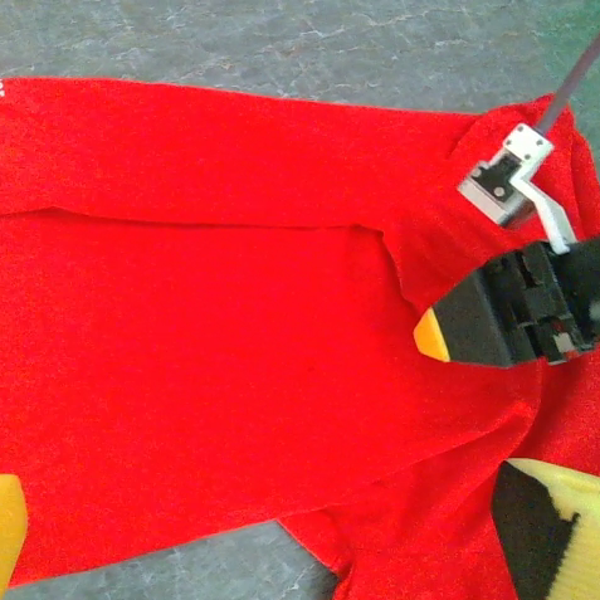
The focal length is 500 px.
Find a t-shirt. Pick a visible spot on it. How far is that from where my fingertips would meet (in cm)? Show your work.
Where the fingertips would meet: pixel (256, 486), depth ≈ 9.4 cm
T-shirt: pixel (169, 377), depth ≈ 31.7 cm
Forward = object depth - fingertip depth = 31.7 - 9.4 = 22.3 cm
Right of the fingertips ≈ -5.3 cm
Down from the fingertips ≈ 1.3 cm
Total distance = √(forward² + right² + down²) = √(22.3² + (-5.3)² + 1.3²) = 23.0 cm
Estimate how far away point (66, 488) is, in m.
0.29
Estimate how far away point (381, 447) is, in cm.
32.6
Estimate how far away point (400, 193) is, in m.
0.39
